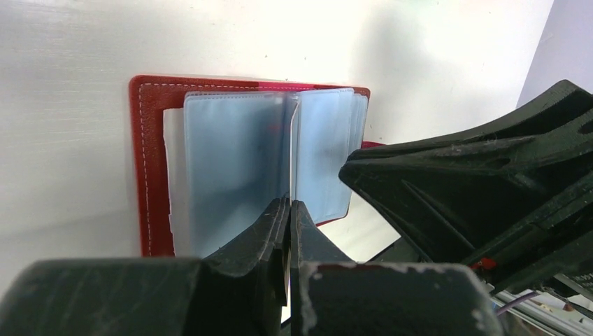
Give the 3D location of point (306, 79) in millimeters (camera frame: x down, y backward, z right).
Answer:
(-54, -178, 3)

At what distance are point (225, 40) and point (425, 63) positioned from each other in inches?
8.31

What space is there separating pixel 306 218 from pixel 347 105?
11.5 cm

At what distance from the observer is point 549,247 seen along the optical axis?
0.442 feet

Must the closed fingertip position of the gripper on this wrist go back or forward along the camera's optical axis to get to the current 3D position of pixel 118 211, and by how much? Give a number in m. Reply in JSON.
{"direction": "back", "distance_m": 0.023}

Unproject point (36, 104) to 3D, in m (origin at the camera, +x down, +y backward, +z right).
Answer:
(-0.022, -0.097, -0.085)

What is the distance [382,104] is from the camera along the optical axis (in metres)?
0.249

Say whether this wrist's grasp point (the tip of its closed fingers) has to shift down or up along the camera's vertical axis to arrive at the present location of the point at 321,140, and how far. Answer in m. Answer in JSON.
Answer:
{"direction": "up", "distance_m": 0.036}

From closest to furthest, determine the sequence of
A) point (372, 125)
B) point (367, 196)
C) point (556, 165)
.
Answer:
point (556, 165) → point (367, 196) → point (372, 125)

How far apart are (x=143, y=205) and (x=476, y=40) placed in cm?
38.9

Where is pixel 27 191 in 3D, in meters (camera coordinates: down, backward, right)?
(0.007, -0.103, -0.093)

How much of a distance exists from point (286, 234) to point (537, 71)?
73.4cm

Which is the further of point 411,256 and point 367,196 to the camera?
point 411,256

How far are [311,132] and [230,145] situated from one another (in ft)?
0.190

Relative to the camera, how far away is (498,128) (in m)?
0.159

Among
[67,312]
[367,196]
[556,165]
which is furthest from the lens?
[367,196]

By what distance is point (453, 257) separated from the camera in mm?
164

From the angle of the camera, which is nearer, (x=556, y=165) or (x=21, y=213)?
(x=21, y=213)

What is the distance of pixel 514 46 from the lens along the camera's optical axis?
18.53 inches

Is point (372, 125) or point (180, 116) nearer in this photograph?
point (180, 116)

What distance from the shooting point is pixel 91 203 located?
0.387 feet

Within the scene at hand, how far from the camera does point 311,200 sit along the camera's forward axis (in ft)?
0.683

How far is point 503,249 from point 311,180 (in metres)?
0.111

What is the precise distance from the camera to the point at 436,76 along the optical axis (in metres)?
0.305

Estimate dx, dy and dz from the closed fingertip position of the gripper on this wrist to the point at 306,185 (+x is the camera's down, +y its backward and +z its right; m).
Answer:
(-0.008, -0.051, 0.009)

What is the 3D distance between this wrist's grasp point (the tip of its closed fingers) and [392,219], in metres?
0.062

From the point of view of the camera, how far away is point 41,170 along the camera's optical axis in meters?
0.103
